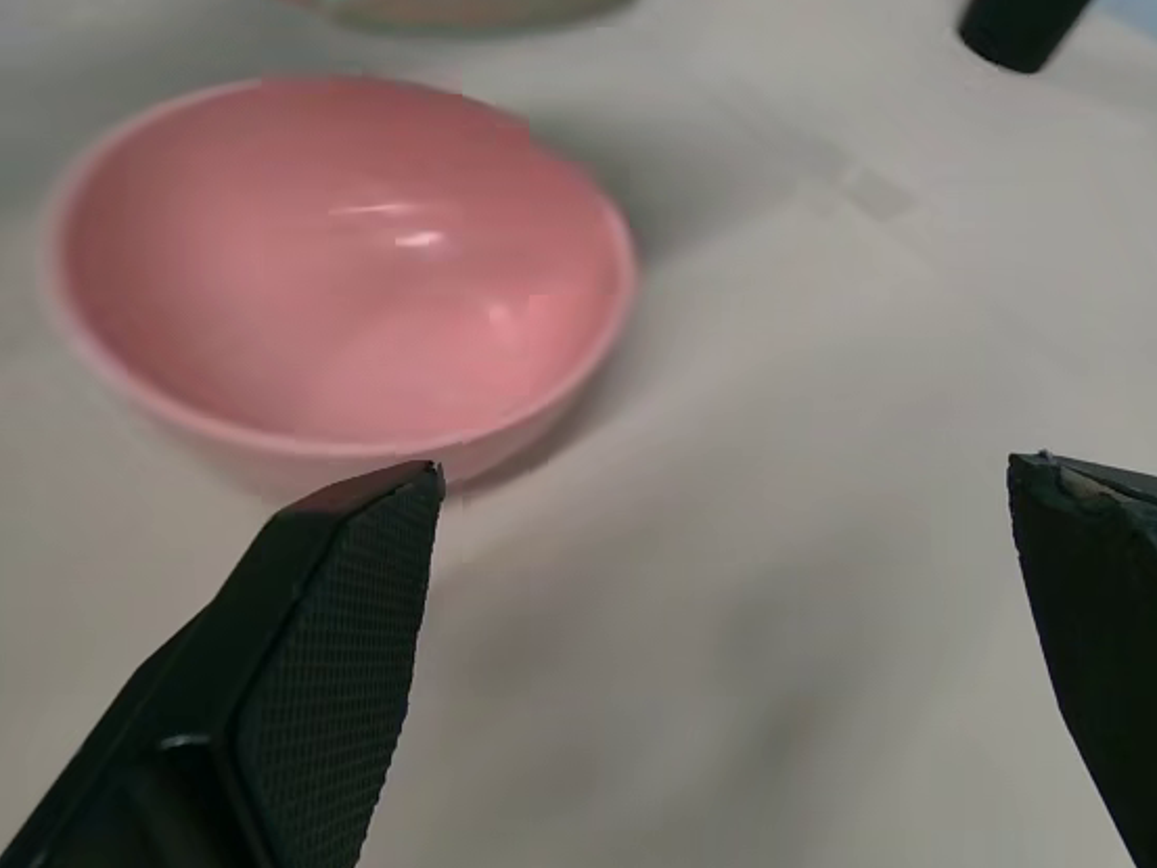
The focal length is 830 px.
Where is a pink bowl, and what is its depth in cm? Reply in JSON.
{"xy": [339, 279], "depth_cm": 25.6}
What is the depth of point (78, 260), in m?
0.186
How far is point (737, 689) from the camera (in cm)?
20.8
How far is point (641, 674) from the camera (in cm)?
20.4
